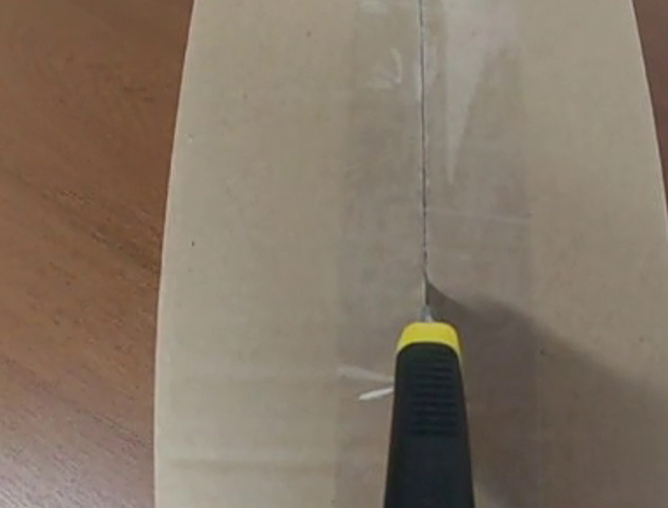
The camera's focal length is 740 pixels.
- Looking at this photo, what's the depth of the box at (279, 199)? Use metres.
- Approx. 0.177 metres.
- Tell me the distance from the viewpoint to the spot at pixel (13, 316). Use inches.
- Approx. 13.3 inches.
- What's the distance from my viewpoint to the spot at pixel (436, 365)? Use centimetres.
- Approx. 12.1 centimetres.
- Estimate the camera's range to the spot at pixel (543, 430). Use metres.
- Approx. 0.158 metres.
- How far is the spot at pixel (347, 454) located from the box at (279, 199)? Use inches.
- Approx. 2.4 inches.
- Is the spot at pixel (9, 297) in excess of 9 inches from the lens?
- Yep.
